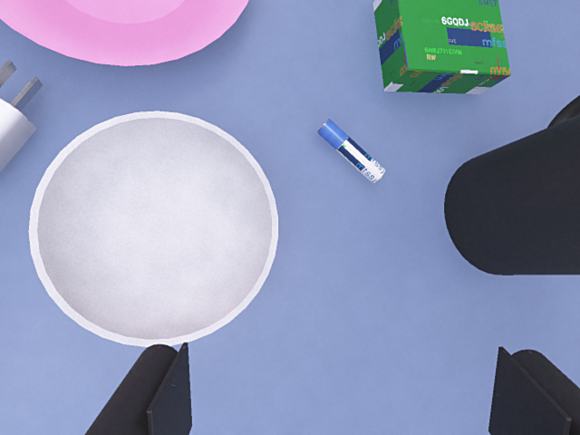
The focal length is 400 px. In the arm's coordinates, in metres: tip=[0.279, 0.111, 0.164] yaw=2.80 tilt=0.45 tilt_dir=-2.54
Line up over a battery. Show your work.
Battery: at (351, 151)
Spot straight below the gripper: (248, 323)
Error right in the picture ~ 0.053 m
Error up in the picture ~ 0.094 m
Picture right, in the arm's axes = (cos(yaw), sin(yaw)) = (cos(2.80), sin(2.80)) = (-0.942, 0.335)
Picture up, in the arm's axes = (-sin(yaw), cos(yaw)) = (-0.335, -0.942)
Move = error right * picture right + error up * picture up = 0.053 * (-0.942, 0.335) + 0.094 * (-0.335, -0.942) = (-0.081, -0.071) m
New position = tip + move = (0.279, 0.111) + (-0.081, -0.071) = (0.198, 0.040) m
Length of the move = sqrt((-0.081)**2 + (-0.071)**2) = 0.108 m
Already lined up (within 0.02 m)? 0.108 >= 0.02, so no
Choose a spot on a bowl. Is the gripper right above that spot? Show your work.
Bowl: at (153, 228)
Spot straight below the gripper: (248, 323)
Error right in the picture ~ -0.050 m
Error up in the picture ~ 0.047 m
Picture right, in the arm's axes = (cos(yaw), sin(yaw)) = (cos(2.80), sin(2.80)) = (-0.942, 0.335)
Picture up, in the arm's axes = (-sin(yaw), cos(yaw)) = (-0.335, -0.942)
Move = error right * picture right + error up * picture up = -0.050 * (-0.942, 0.335) + 0.047 * (-0.335, -0.942) = (0.031, -0.061) m
New position = tip + move = (0.279, 0.111) + (0.031, -0.061) = (0.310, 0.050) m
Length of the move = sqrt(0.031**2 + (-0.061)**2) = 0.068 m
Lined up (within 0.02 m)? 0.068 >= 0.02, so no
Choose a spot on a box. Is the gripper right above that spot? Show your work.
Box: at (440, 45)
Spot straight below the gripper: (248, 323)
Error right in the picture ~ 0.101 m
Error up in the picture ~ 0.157 m
Picture right, in the arm's axes = (cos(yaw), sin(yaw)) = (cos(2.80), sin(2.80)) = (-0.942, 0.335)
Picture up, in the arm's axes = (-sin(yaw), cos(yaw)) = (-0.335, -0.942)
Move = error right * picture right + error up * picture up = 0.101 * (-0.942, 0.335) + 0.157 * (-0.335, -0.942) = (-0.148, -0.114) m
New position = tip + move = (0.279, 0.111) + (-0.148, -0.114) = (0.131, -0.003) m
Length of the move = sqrt((-0.148)**2 + (-0.114)**2) = 0.187 m
Lined up (within 0.02 m)? 0.187 >= 0.02, so no
